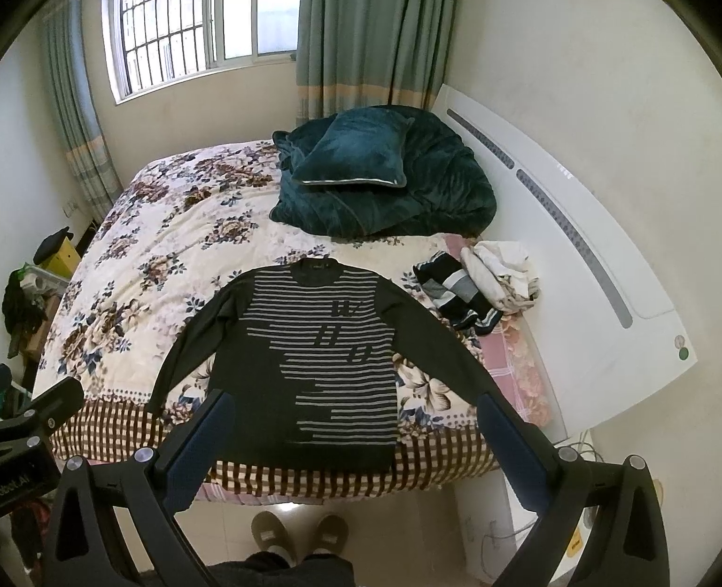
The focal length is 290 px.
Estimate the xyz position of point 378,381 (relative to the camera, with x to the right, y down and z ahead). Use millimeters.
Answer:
(44, 221, 700)

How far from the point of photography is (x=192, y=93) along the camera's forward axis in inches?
50.05

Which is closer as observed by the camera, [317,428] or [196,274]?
[317,428]

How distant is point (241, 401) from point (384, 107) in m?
1.449

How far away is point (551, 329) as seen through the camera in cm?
77.8

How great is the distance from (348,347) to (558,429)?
707 millimetres

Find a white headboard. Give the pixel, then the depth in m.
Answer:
[593, 290], 0.631 m

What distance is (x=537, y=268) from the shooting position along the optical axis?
84.7 cm

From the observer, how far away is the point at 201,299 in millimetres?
796

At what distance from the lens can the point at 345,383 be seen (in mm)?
687

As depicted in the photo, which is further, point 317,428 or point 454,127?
point 454,127

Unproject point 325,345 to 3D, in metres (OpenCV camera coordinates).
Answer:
(-0.095, 0.137, 0.751)

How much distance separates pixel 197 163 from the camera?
1.304m

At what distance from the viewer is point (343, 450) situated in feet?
1.906

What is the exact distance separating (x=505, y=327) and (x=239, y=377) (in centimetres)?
82.2

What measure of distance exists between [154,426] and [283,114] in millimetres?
1818

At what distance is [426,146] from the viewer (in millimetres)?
1091
